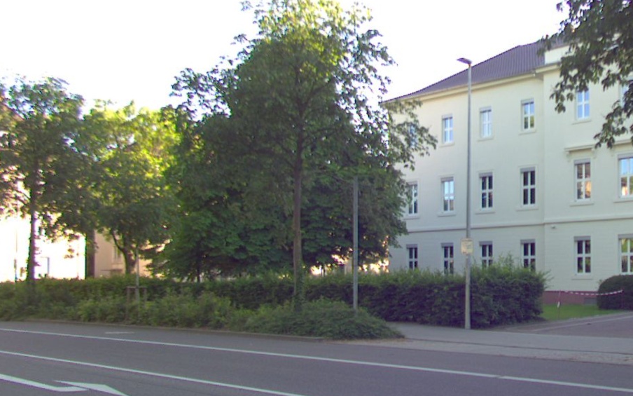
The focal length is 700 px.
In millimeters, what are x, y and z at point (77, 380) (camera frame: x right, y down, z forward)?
(-3446, 2627, 10904)

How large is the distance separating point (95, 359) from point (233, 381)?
15.7ft

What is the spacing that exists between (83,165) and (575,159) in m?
24.0

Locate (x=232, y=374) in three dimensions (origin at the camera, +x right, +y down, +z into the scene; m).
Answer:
(-1.33, 2.77, 11.49)

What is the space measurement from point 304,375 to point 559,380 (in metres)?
3.98

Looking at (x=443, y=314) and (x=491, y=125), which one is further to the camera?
(x=491, y=125)

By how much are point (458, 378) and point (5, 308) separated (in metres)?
26.7

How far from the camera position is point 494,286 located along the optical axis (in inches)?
864

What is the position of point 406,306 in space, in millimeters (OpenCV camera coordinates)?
(3096, 3617, 23798)

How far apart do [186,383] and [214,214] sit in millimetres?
26959

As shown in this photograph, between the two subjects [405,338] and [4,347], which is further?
[405,338]

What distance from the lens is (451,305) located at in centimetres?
2232

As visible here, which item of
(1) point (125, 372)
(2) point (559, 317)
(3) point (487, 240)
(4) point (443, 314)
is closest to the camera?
(1) point (125, 372)

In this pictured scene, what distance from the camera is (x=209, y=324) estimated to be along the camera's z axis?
23.1m

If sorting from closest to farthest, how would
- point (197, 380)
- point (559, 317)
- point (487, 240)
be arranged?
1. point (197, 380)
2. point (559, 317)
3. point (487, 240)

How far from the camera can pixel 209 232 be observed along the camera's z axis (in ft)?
112

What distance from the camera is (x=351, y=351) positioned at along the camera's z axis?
15.8 meters

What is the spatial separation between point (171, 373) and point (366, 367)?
124 inches

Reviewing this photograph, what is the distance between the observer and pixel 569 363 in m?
12.5

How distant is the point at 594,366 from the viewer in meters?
11.9

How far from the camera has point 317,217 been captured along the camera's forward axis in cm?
3405

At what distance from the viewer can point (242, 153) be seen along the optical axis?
20.9 m

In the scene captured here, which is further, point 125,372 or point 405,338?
point 405,338
